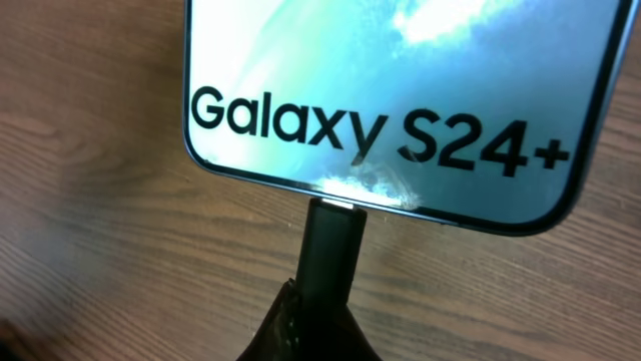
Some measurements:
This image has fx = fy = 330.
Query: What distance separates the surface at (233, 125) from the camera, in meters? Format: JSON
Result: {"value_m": 0.067}
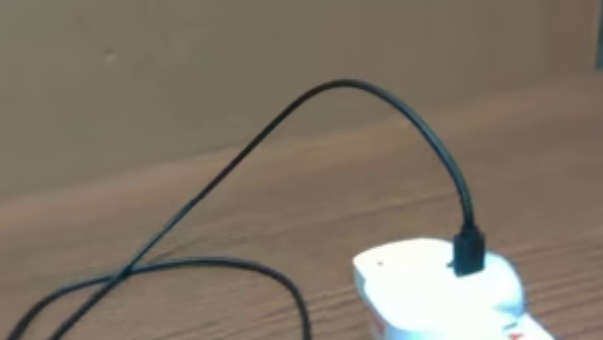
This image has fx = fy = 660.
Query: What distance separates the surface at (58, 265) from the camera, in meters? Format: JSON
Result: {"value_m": 0.478}
